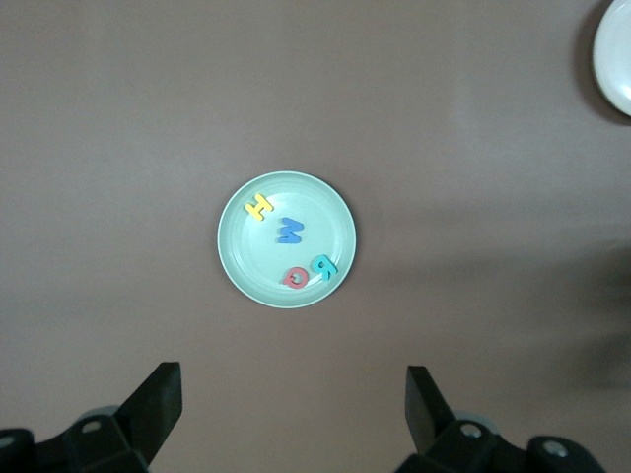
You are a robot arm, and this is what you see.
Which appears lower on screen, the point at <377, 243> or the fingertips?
the fingertips
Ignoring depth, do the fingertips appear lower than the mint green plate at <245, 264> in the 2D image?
yes
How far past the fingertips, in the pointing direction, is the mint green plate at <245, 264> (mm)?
402
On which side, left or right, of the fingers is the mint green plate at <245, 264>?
left
